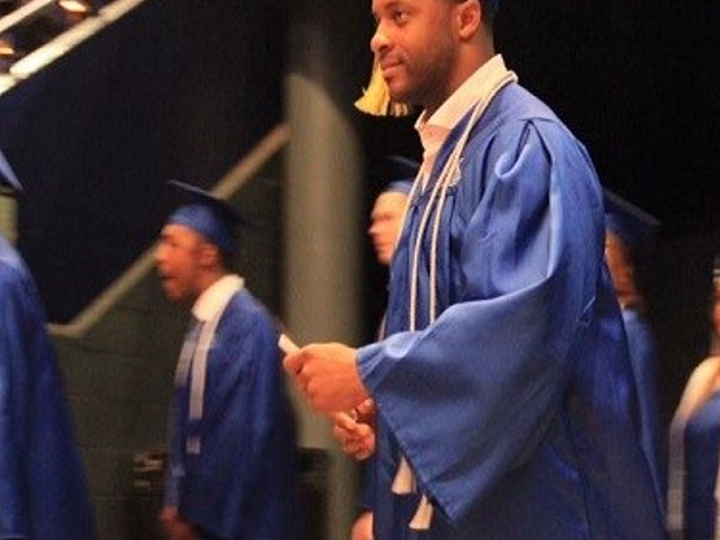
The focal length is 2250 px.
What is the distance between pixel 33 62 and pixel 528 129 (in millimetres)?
6318

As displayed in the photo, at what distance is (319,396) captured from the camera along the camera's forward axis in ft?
12.1

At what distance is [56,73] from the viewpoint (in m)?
10.0

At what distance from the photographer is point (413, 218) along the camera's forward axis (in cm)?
403

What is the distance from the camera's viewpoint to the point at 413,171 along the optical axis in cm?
802

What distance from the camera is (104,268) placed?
10.4 m

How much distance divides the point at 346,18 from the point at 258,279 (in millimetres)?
1354

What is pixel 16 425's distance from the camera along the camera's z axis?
6138 mm

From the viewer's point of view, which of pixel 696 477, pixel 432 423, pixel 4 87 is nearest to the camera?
pixel 432 423

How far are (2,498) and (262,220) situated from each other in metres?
5.23

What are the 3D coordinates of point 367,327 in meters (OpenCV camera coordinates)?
(0.04, 0.30, 11.74)

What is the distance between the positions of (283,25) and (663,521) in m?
7.87

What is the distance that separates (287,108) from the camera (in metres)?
11.1

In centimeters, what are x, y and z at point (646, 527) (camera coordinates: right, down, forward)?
(49, 44, 384)

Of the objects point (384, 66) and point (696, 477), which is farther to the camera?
point (696, 477)

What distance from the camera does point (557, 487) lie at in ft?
12.3

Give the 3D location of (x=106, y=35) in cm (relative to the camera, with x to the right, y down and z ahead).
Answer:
(-118, -109, 1049)

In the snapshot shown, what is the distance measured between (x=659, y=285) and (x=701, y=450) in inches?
219

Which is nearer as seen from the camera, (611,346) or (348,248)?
(611,346)

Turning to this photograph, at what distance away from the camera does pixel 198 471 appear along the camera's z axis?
729 centimetres

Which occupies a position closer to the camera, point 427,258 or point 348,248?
point 427,258

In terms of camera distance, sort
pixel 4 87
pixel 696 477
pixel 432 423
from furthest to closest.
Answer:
pixel 4 87 > pixel 696 477 > pixel 432 423

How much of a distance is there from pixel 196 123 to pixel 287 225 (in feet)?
2.23
